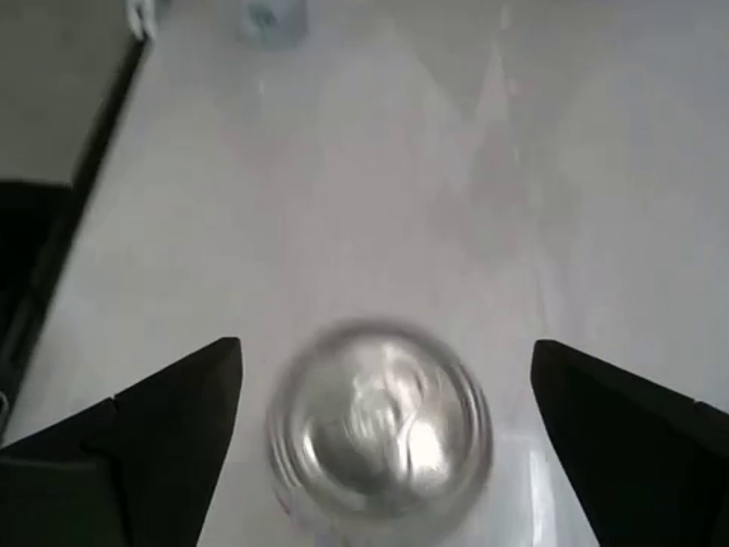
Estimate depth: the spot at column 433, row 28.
393 mm
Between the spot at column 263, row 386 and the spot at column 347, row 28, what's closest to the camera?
the spot at column 263, row 386
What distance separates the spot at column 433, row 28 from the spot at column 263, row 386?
307 mm
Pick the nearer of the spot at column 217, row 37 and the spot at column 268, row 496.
the spot at column 268, row 496
